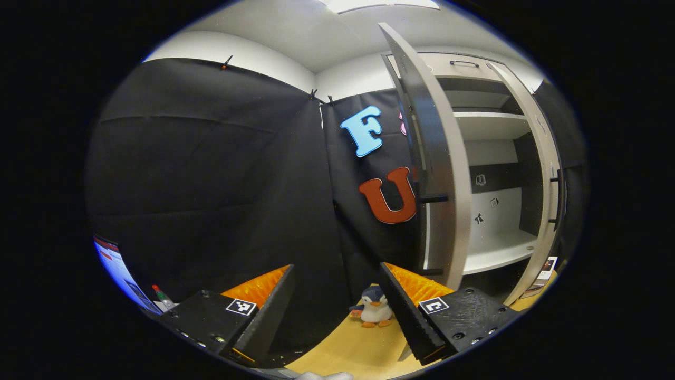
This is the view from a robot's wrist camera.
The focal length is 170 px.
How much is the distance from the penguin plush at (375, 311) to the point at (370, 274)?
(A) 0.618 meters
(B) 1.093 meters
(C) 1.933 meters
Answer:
A
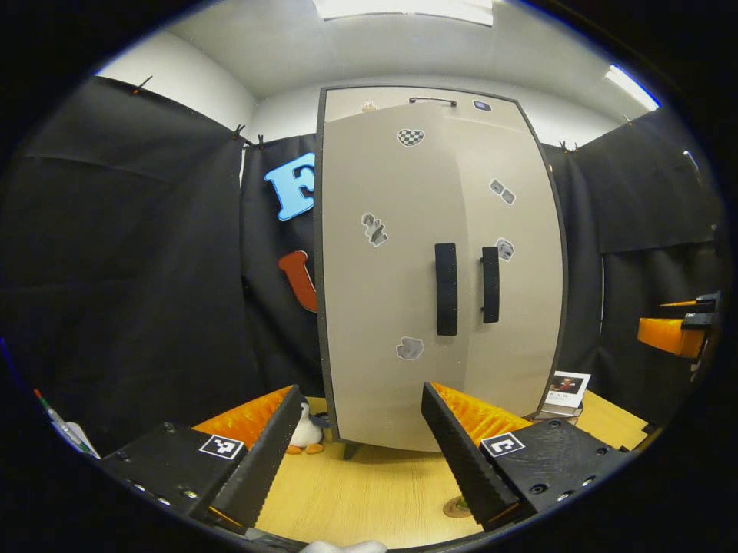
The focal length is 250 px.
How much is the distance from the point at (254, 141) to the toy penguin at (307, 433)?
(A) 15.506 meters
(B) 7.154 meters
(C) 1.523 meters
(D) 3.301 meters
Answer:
C
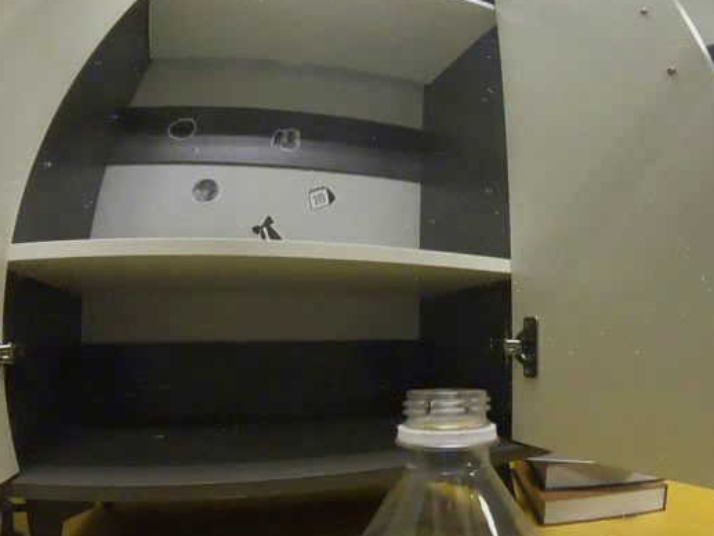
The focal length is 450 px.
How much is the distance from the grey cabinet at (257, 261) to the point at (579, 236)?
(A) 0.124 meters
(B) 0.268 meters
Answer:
B
